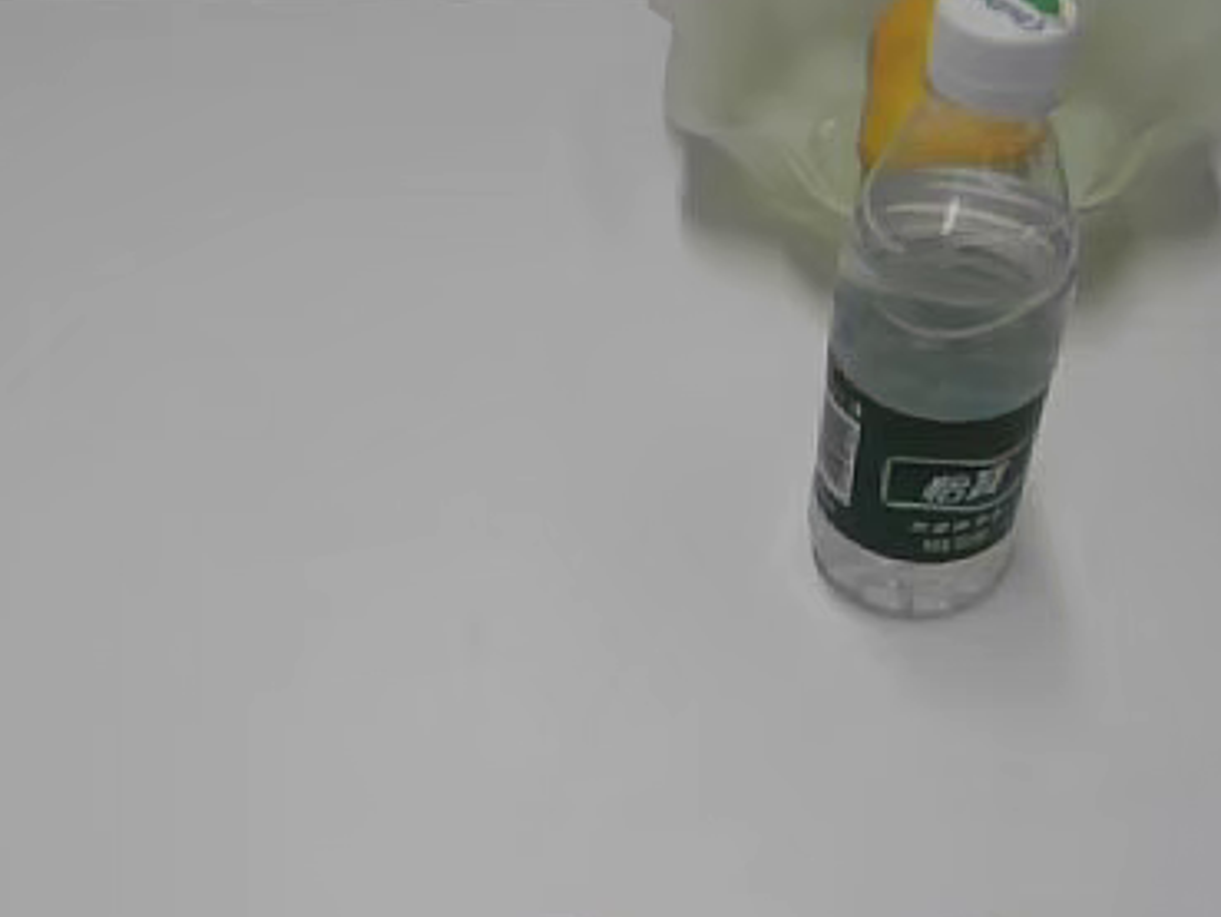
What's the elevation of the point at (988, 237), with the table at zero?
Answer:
Its height is 0.123 m.
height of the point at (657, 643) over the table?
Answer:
It's 0.000 m up.
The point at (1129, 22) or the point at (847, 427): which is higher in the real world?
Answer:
It's the point at (847, 427).
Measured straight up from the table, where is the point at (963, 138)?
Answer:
It's 0.140 m up.
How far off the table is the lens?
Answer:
The camera is at 0.338 m.
